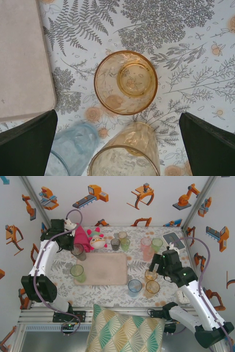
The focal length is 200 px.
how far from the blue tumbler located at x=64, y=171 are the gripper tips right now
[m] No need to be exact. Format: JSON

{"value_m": 0.13}

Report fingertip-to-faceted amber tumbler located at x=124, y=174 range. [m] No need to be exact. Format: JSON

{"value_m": 0.13}

